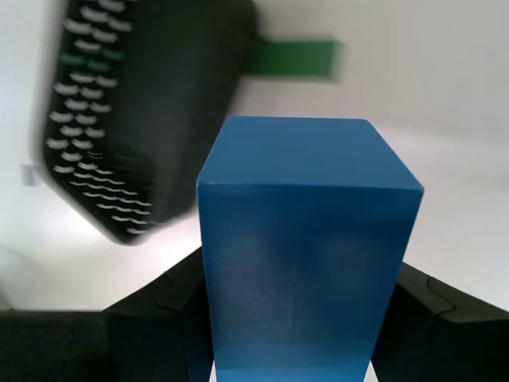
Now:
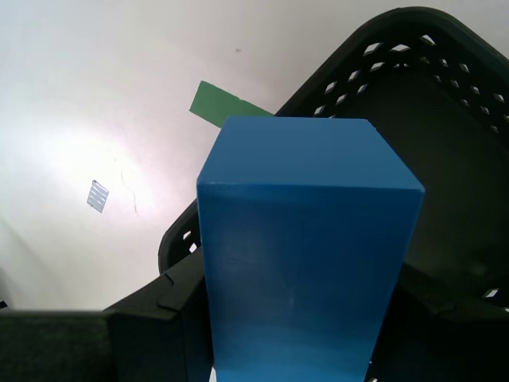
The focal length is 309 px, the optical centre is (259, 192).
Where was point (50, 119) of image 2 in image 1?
out of view
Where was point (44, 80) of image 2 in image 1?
out of view
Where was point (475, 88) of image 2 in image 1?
out of view
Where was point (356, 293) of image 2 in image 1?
on the gripper
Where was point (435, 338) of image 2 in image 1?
on the gripper
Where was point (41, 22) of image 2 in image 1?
out of view
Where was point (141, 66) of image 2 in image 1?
[34, 63]
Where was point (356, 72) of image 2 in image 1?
out of view
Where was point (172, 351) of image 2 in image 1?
on the gripper
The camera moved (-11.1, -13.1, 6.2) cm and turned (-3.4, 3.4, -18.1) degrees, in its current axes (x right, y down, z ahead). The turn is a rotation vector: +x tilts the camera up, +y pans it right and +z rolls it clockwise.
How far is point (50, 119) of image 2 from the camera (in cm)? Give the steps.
In image 1: out of view, so can't triangulate
Depth by eye ~ 30.1 cm
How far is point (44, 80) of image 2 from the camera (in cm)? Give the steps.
In image 1: out of view, so can't triangulate
Depth by eye ~ 30.2 cm
